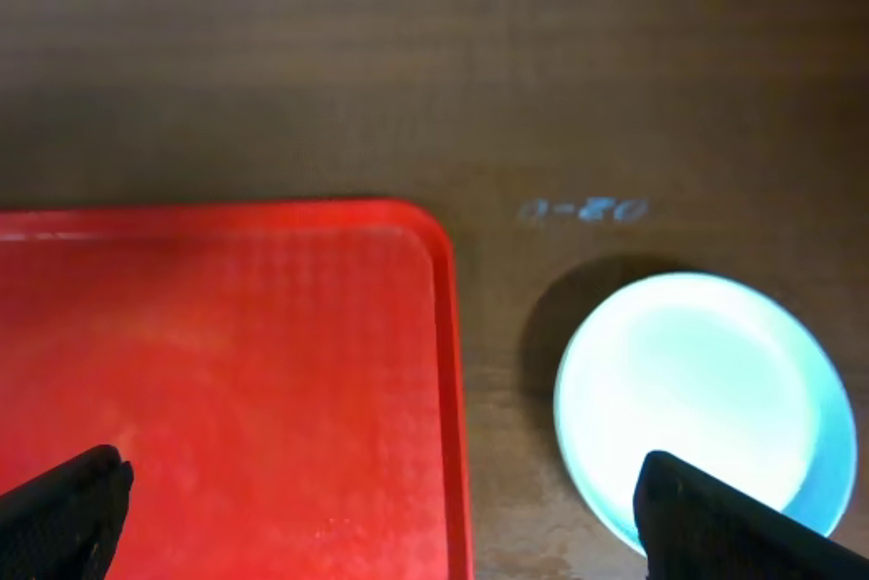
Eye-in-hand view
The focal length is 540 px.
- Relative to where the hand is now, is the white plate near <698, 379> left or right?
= right
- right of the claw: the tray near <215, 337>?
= no
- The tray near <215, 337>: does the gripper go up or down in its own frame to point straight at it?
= down
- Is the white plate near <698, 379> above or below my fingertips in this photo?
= above
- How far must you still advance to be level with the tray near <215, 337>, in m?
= 0.262
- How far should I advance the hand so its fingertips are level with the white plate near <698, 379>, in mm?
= 233
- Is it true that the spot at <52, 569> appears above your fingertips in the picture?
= no
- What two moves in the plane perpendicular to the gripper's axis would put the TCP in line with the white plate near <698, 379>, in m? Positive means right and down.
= (0.217, 0.141)
